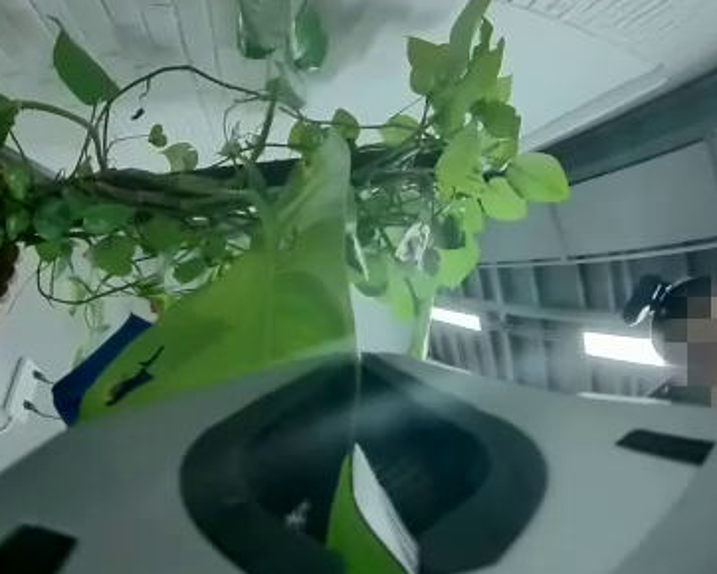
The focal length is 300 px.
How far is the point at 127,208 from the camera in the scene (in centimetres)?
33.4

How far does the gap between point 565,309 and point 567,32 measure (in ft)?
9.138

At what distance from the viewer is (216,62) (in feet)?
1.761

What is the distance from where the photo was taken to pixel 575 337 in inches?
107.47

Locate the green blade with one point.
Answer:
[246,309]

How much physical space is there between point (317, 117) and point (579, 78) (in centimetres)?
116.8

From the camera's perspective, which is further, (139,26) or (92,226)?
(139,26)

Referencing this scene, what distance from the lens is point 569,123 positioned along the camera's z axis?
1427 millimetres

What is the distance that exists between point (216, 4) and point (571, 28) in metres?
0.999

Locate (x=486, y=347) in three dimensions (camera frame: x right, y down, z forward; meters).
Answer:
(1.763, 0.895, 4.134)

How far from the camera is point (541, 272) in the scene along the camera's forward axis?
2955 mm

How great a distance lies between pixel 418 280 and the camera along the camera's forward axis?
56.8 cm

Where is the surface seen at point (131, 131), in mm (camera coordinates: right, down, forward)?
(-752, -462, 739)

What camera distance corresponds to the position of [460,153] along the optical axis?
0.470 meters

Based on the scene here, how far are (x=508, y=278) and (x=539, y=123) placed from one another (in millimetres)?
2256

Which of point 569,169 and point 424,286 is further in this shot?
point 569,169

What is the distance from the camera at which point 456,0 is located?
456 mm

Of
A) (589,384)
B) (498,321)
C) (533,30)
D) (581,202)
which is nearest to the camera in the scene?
(533,30)
